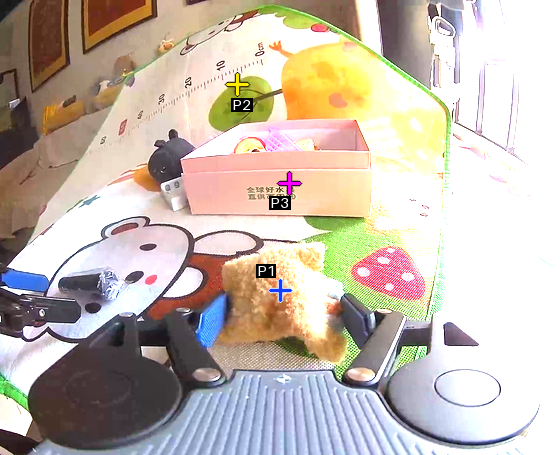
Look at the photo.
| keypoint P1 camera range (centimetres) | 12.2 |
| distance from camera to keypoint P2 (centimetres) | 50.5 |
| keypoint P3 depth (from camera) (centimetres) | 24.2 |
